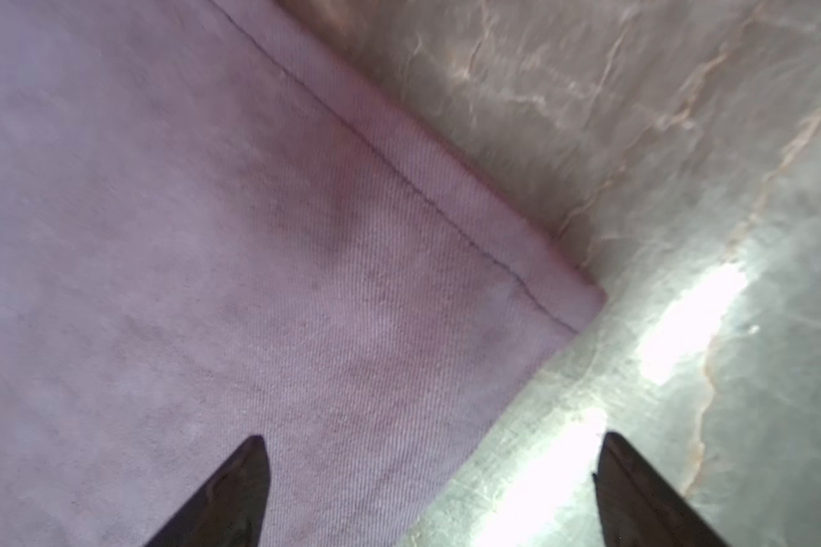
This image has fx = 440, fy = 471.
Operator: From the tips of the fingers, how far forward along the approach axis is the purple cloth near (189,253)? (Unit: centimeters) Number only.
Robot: 6.9
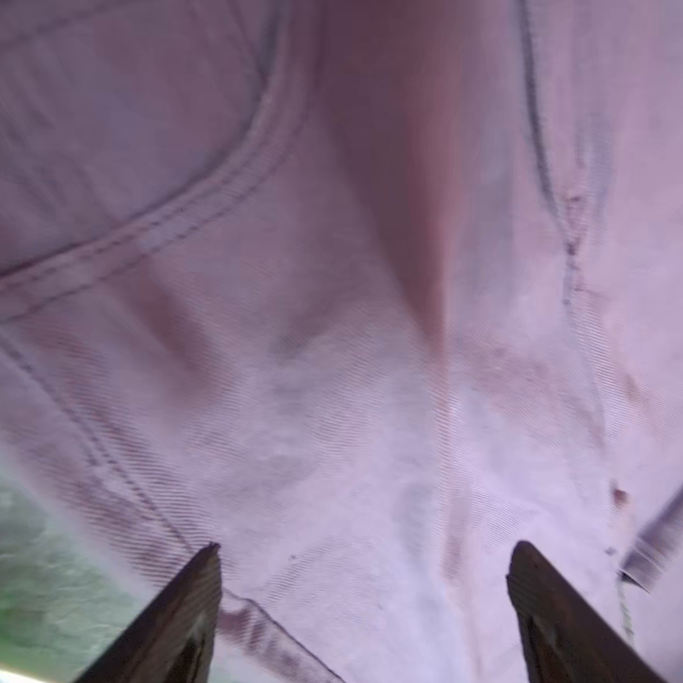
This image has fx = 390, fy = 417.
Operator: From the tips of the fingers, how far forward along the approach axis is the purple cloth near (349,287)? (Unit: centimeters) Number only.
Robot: 7.2
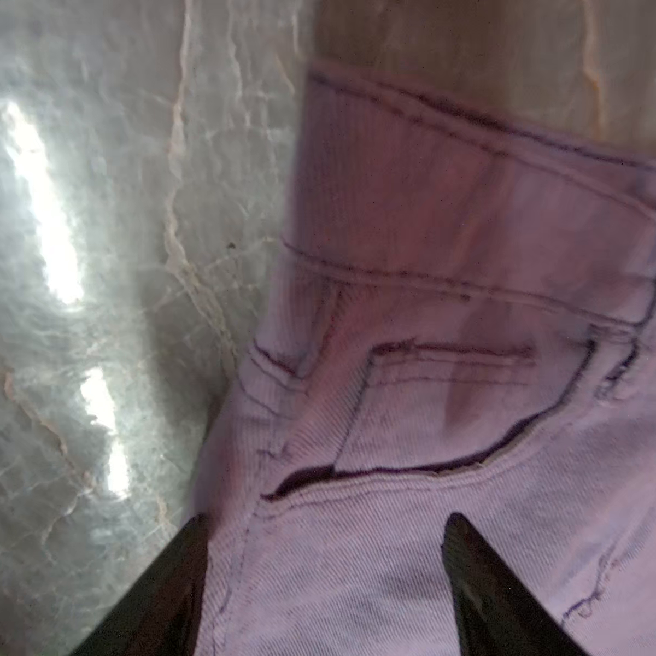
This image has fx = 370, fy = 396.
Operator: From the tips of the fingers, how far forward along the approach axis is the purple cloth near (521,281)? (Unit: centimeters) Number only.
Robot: 3.6
